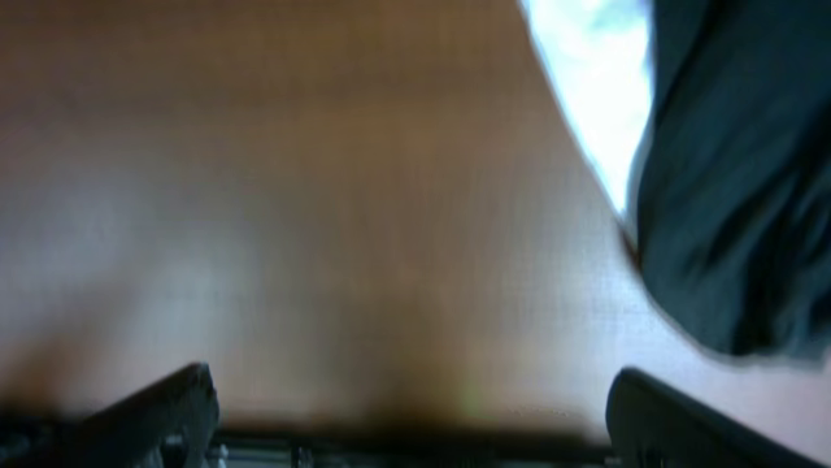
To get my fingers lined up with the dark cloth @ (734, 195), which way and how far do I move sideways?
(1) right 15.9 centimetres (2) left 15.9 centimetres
(1) right 15.9 centimetres
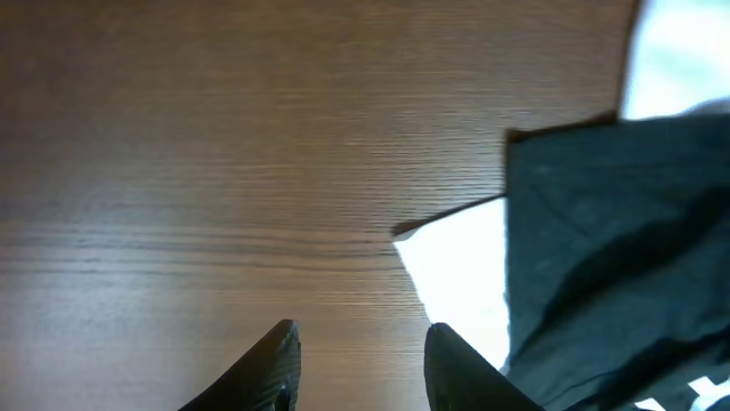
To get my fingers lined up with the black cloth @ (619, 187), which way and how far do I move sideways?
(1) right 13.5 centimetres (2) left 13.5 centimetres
(1) right 13.5 centimetres
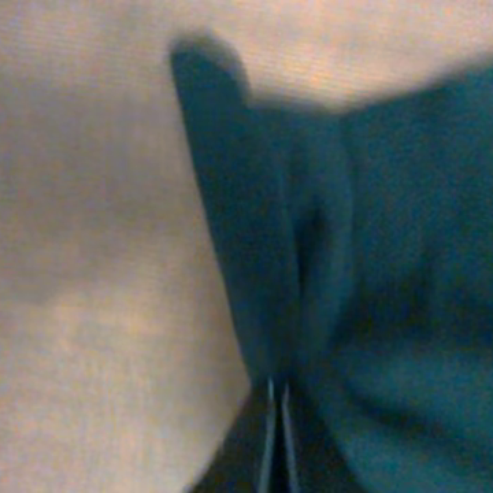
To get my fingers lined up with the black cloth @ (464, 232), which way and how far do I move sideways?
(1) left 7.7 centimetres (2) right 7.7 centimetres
(2) right 7.7 centimetres
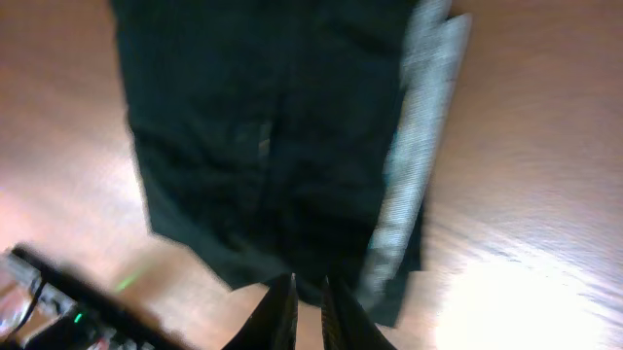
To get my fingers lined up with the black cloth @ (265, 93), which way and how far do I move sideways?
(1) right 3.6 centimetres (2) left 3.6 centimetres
(2) left 3.6 centimetres
